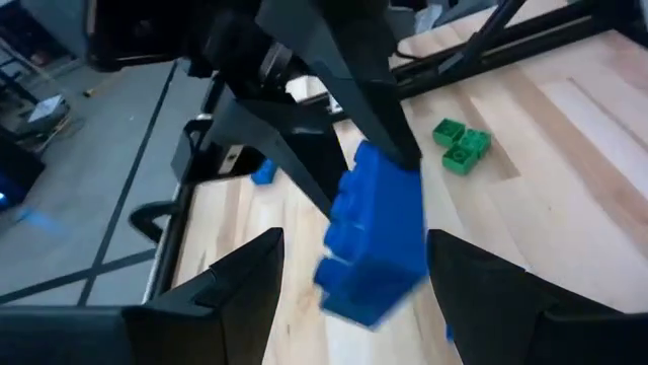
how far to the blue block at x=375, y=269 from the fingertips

2.2 cm in a straight line.

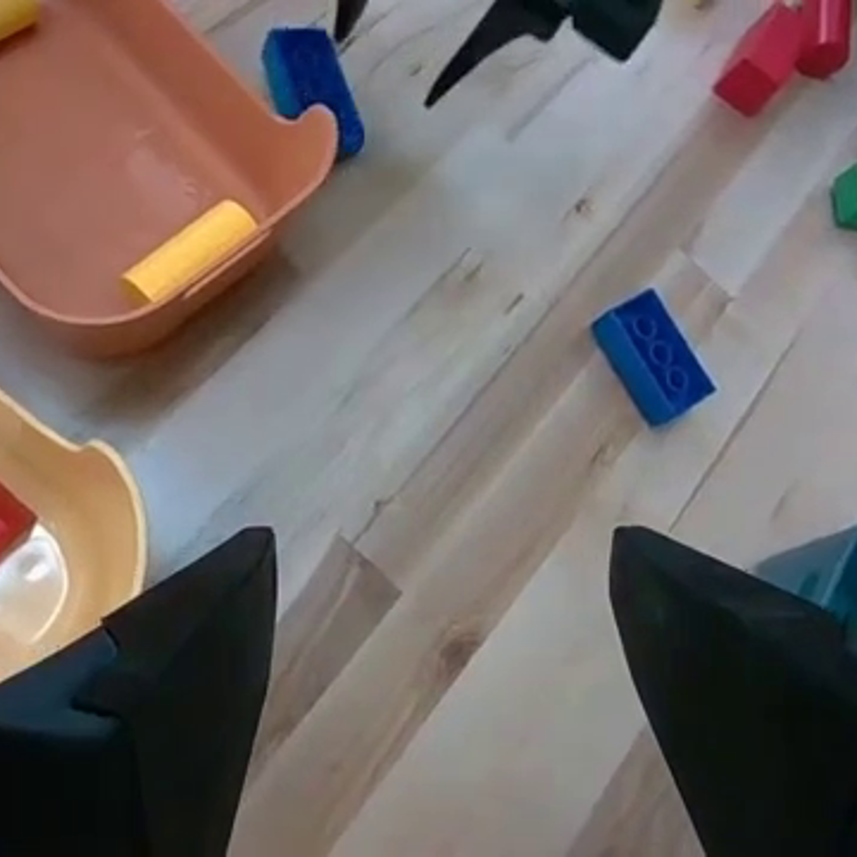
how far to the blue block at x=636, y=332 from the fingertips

32.1 cm in a straight line.

